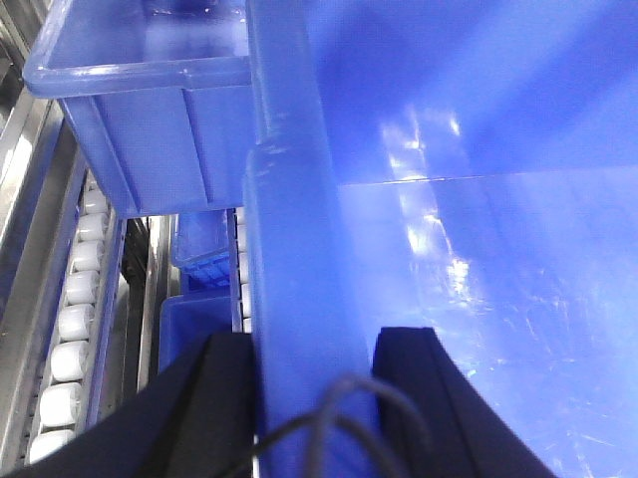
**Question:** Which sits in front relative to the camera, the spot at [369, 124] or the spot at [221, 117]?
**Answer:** The spot at [369, 124]

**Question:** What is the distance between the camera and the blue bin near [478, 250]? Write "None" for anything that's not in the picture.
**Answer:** 32.2 cm

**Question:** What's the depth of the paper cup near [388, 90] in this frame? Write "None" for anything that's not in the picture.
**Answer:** None

